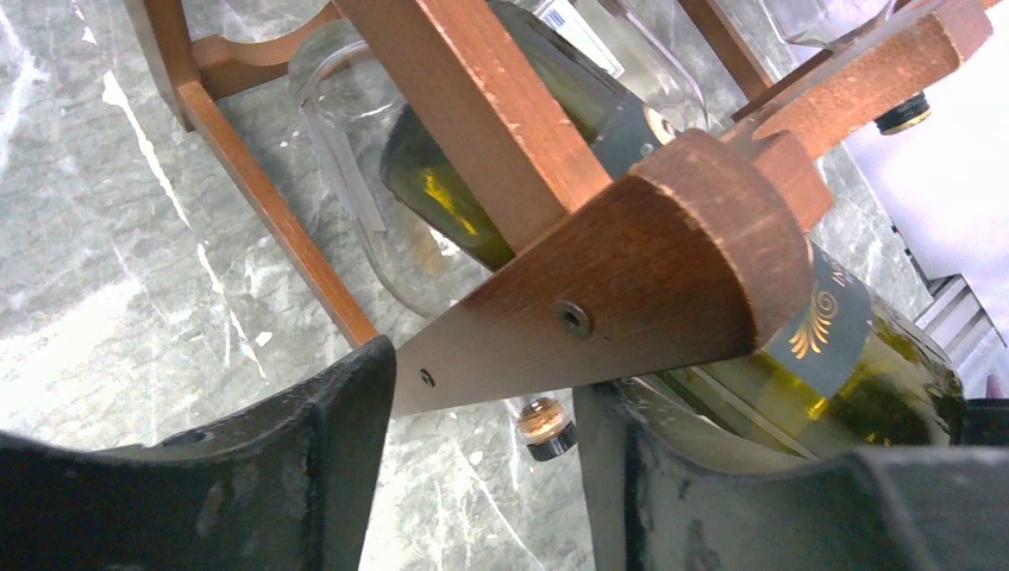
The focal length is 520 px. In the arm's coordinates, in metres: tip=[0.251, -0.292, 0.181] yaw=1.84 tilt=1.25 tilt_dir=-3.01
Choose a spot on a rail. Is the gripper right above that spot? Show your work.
Rail: at (666, 262)
Going straight down, the gripper lands at: (482, 349)
Offset right in the picture ≈ -0.006 m, after correcting for the viewing angle (in raw pixels, the point is right of the landing spot)
Offset up in the picture ≈ -0.006 m, after correcting for the viewing angle (in raw pixels, the point is above the landing spot)
Picture right, in the arm's axes = (cos(yaw), sin(yaw)) = (cos(1.84), sin(1.84)) = (-0.266, 0.964)
Picture up, in the arm's axes = (-sin(yaw), cos(yaw)) = (-0.964, -0.266)
Move = offset right × picture right + offset up × picture up = -0.006 × (-0.266, 0.964) + (-0.006) × (-0.964, -0.266) = (0.007, -0.004) m
Goal = tip + move = (0.251, -0.292) + (0.007, -0.004) = (0.258, -0.296) m
Length of the move = √(0.007² + (-0.004)²) = 0.008 m
Lined up (within 0.02 m)? 0.008 < 0.02, so yes
